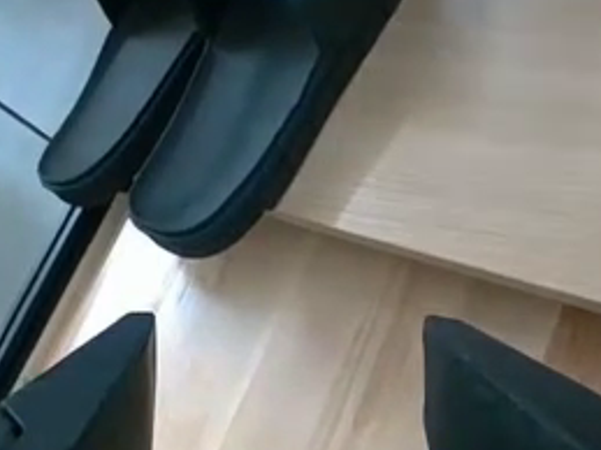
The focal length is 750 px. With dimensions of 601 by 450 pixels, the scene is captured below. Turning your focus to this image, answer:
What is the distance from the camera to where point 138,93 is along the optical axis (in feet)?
1.46

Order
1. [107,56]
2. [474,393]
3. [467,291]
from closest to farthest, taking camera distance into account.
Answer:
1. [474,393]
2. [467,291]
3. [107,56]

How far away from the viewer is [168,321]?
45.7 cm

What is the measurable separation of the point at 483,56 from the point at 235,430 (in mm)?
224

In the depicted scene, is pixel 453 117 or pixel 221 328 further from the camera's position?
pixel 221 328

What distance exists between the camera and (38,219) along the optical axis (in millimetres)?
2227

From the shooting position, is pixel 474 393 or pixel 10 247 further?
pixel 10 247

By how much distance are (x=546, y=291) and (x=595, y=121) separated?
75 millimetres

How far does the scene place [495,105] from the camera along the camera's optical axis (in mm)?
347

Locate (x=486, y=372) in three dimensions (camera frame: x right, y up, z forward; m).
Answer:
(0.021, -0.017, 0.087)

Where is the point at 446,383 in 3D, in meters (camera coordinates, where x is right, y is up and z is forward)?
(0.018, -0.020, 0.096)

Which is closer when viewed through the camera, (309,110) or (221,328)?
(309,110)

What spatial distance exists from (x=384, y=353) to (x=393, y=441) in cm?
4.3

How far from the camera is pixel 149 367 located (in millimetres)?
94

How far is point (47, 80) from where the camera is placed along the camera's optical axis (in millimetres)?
2613

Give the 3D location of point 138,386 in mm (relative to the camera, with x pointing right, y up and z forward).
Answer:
(-19, -19, 88)

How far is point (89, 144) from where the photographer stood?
44.5cm

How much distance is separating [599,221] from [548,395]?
0.23 meters

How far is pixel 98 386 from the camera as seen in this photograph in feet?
0.26

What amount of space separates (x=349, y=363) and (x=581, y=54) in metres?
0.18

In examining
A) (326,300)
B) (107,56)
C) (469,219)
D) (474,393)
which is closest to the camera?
(474,393)

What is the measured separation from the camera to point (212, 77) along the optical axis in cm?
42.2

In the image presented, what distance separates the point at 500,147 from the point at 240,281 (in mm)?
175
